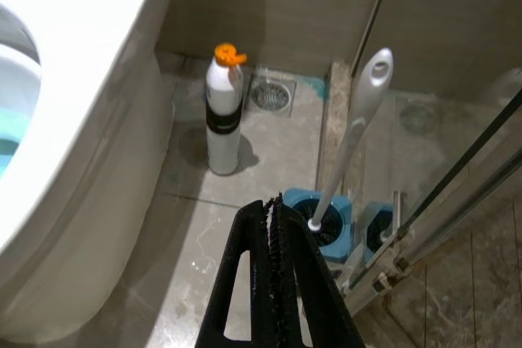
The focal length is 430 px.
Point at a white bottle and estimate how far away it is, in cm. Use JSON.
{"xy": [225, 75], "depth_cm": 62.7}
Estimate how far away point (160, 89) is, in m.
0.799
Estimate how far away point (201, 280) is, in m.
0.746
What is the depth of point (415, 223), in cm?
37.5
